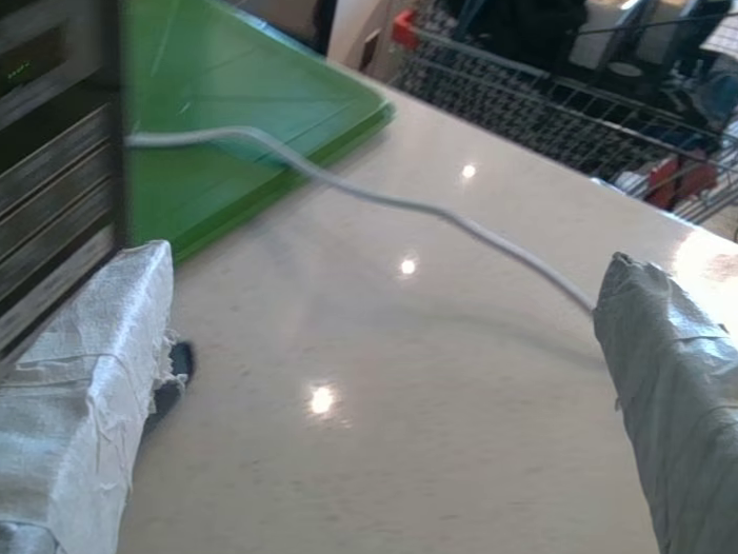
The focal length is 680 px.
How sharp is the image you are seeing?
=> The image is somewhat blurry, with soft edges on many things.
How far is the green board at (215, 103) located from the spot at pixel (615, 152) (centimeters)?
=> about 73.6 cm
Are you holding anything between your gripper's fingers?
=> No, nothing appears to be gripped
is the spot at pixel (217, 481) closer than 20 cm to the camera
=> no
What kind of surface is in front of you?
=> A shiny, pale countertop
